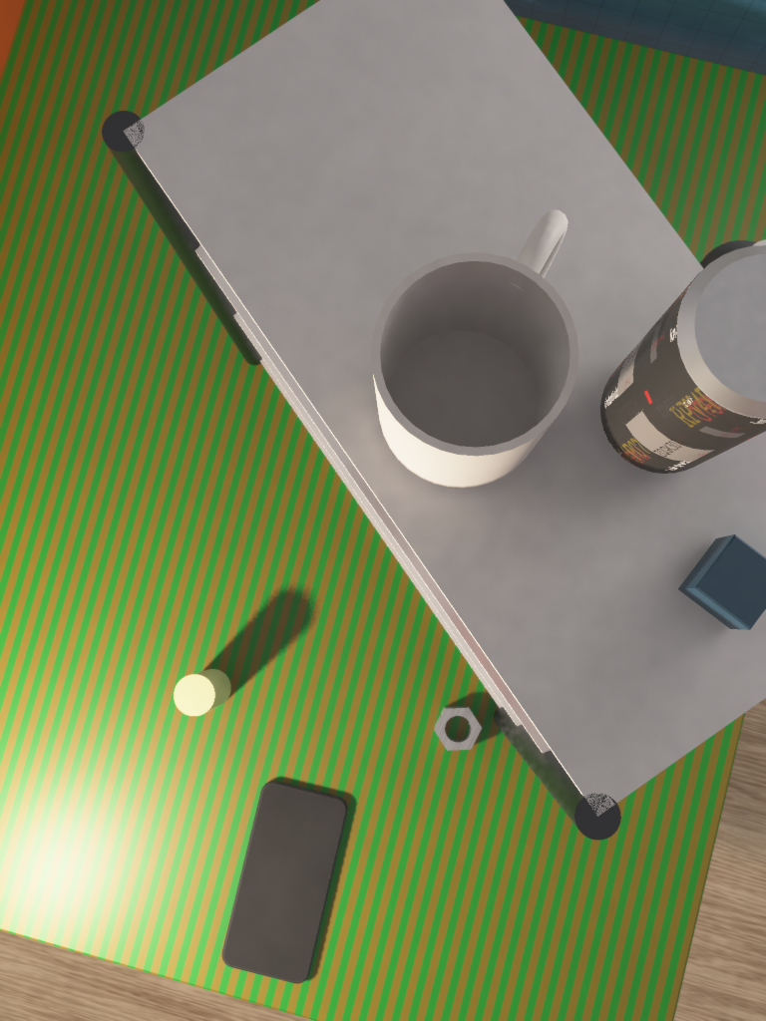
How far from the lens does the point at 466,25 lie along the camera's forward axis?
46.1 cm

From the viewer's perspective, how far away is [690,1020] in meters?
1.589

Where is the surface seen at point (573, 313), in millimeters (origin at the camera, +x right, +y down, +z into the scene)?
(81, -84, 447)

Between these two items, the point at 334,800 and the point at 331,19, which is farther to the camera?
the point at 334,800

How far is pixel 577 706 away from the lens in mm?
431

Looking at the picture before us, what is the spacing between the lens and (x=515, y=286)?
14.58 inches

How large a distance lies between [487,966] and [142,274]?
2.034 ft

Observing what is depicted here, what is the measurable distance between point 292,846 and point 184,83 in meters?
0.634

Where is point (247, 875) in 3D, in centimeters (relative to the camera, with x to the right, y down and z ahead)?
(-10.5, 28.4, 81.0)

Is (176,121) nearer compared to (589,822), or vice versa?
(589,822)

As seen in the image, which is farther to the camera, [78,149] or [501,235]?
[78,149]

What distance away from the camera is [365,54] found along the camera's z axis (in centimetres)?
46.0

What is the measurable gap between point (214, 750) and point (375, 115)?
1.757 ft

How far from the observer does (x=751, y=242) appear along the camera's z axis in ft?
2.389

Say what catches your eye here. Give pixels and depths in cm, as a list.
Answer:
- cylinder [201,692]: 76.3 cm
- phone [284,881]: 80.9 cm

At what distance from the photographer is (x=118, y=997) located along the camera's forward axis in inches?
63.46

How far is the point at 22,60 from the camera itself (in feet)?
2.912

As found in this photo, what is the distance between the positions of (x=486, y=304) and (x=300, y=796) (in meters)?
0.523
